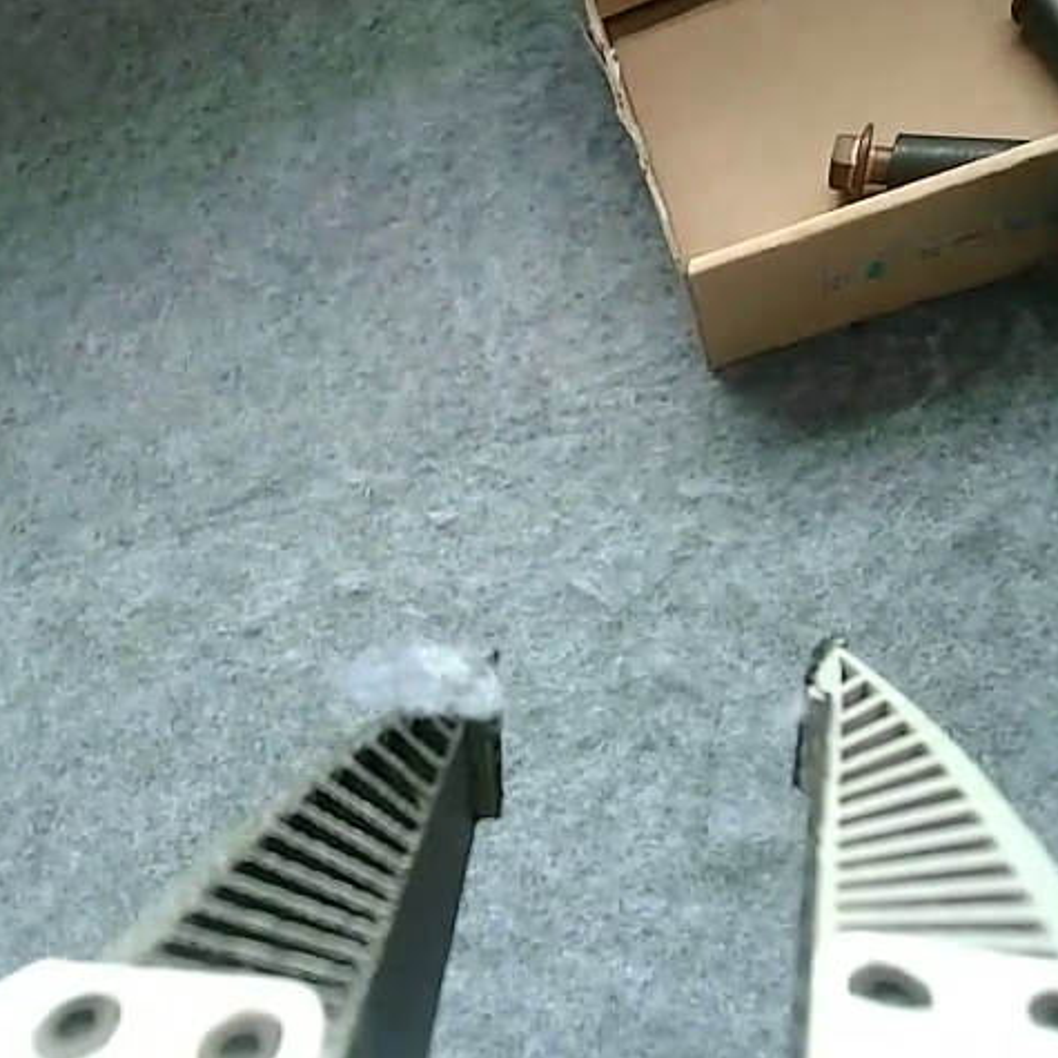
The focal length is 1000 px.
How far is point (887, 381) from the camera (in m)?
0.27
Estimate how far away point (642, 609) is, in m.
0.27
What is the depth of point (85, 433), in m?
0.34
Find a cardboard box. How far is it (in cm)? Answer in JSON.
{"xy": [738, 92], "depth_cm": 30.7}
